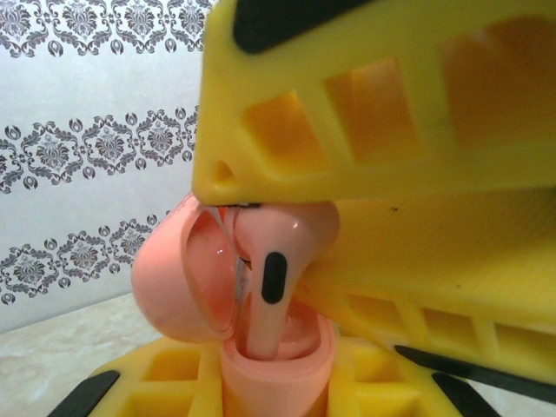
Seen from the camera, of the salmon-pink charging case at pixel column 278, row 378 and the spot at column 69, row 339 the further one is the spot at column 69, row 339.
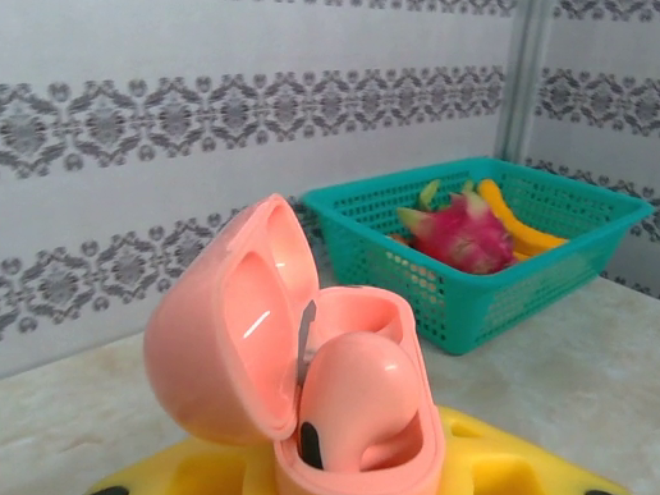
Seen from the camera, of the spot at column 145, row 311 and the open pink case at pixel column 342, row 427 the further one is the spot at column 145, row 311.
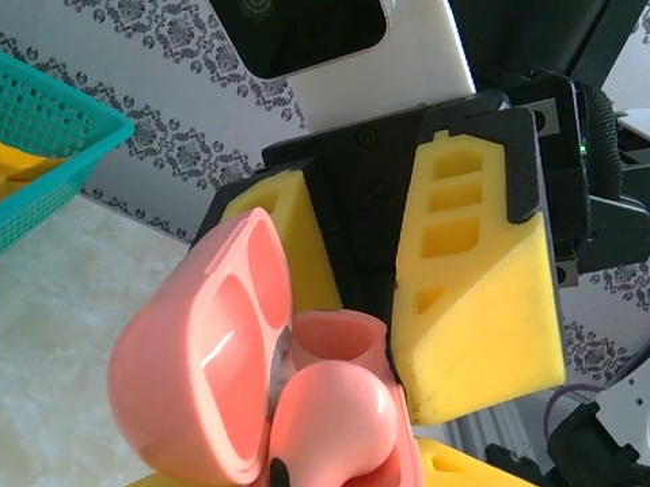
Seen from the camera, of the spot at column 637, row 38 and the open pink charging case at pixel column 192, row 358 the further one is the spot at column 637, row 38.
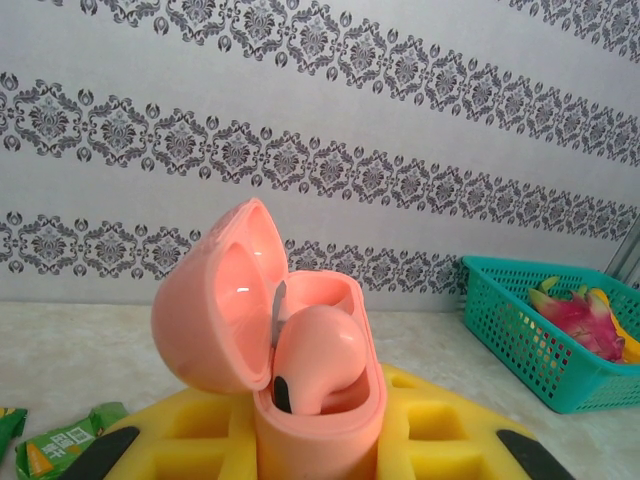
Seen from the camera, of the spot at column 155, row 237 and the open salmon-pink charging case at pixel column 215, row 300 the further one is the spot at column 155, row 237.
